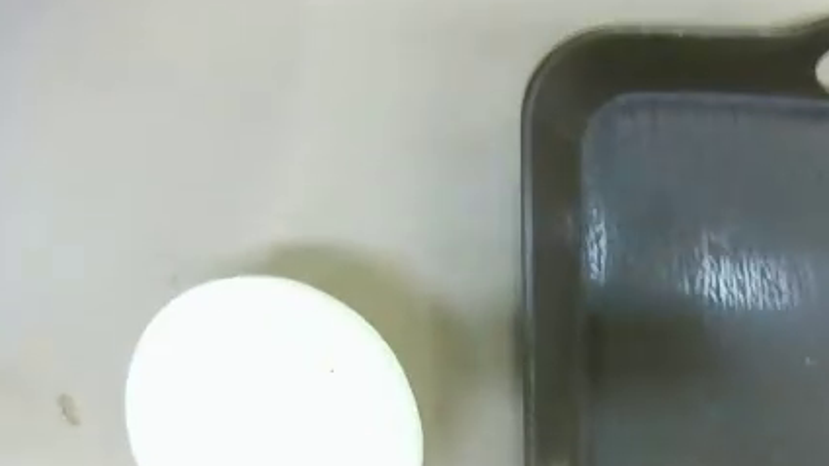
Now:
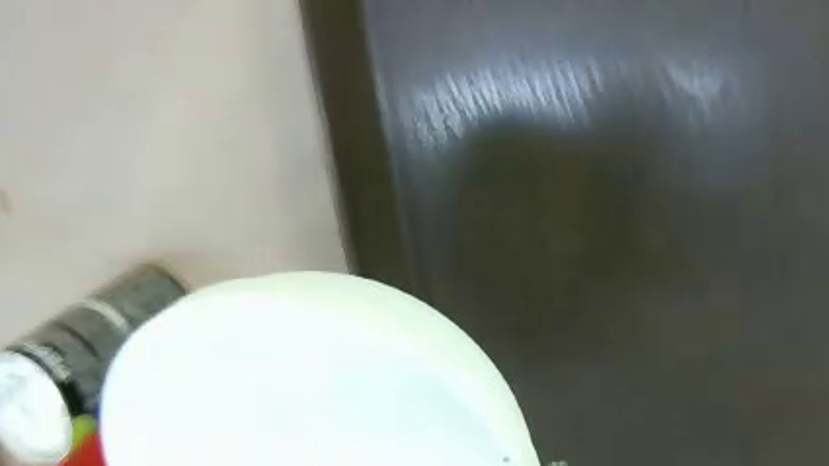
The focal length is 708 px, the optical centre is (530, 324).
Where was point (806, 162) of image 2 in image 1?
out of view
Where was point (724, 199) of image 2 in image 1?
out of view
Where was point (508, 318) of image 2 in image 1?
out of view
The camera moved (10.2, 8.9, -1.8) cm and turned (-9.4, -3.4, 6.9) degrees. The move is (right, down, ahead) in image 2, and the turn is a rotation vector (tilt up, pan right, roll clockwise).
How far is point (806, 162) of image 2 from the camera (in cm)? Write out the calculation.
In image 1: out of view, so can't triangulate
Depth ≈ 27.9 cm
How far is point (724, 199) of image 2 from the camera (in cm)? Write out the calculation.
In image 1: out of view, so can't triangulate
Depth ≈ 28.9 cm
